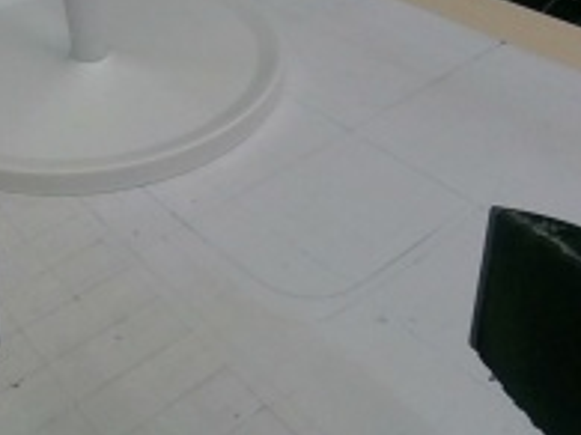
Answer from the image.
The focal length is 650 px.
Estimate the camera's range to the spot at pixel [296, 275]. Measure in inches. It's about 9.8 in away.
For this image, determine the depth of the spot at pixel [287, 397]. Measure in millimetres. Somewhere near 210 mm.
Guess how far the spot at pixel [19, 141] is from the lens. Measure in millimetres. 282 mm from the camera.
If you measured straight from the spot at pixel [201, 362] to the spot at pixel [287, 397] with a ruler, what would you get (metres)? Roughly 0.031 m in a straight line.
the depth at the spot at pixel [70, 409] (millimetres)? I'd say 198 mm.
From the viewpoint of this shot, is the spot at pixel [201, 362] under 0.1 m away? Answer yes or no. no
